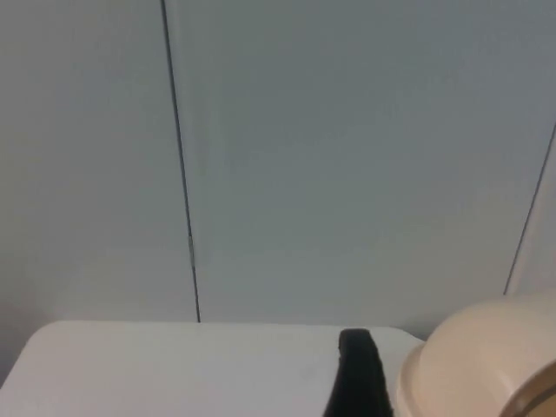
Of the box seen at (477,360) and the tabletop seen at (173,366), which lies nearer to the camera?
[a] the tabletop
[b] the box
b

